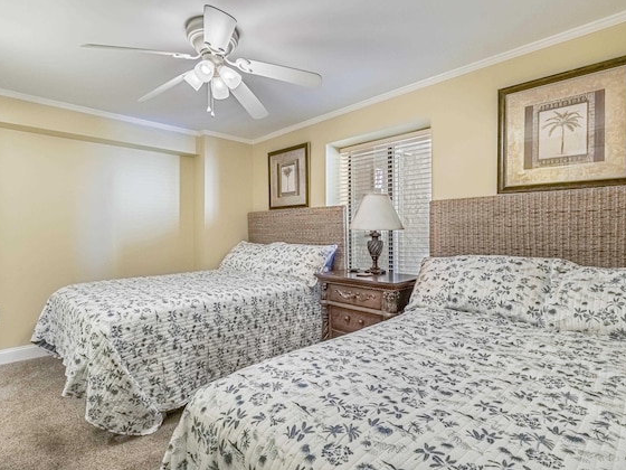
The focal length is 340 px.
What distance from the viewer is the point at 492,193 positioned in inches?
91.0

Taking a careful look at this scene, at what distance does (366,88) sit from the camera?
2.78m

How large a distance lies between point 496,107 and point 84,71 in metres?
2.87

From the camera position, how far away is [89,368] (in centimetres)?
181

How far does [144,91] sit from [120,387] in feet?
7.31

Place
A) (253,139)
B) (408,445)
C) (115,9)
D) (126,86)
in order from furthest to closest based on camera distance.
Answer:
(253,139)
(126,86)
(115,9)
(408,445)

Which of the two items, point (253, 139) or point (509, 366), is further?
point (253, 139)

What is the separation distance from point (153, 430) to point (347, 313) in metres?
1.42

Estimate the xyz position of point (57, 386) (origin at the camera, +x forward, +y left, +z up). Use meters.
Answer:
(2.51, 1.86, -1.11)

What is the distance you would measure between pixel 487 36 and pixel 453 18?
0.33 metres

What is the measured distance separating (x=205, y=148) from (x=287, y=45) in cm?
209

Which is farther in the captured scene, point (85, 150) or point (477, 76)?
point (85, 150)

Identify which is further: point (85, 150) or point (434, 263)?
point (85, 150)

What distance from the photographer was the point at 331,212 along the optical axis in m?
3.32

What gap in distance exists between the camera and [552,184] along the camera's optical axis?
204 centimetres

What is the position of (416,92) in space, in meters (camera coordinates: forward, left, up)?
(2.70, -0.82, 1.13)

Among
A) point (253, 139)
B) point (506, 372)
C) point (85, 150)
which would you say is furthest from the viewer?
point (253, 139)

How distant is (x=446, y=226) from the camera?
2.50m

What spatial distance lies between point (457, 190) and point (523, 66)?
0.87 metres

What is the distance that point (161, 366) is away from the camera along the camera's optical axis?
2.00m

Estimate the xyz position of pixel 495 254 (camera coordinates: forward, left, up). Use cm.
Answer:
(225, -122, -13)

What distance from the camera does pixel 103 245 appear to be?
3453 millimetres

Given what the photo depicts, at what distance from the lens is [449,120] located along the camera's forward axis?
8.23 ft
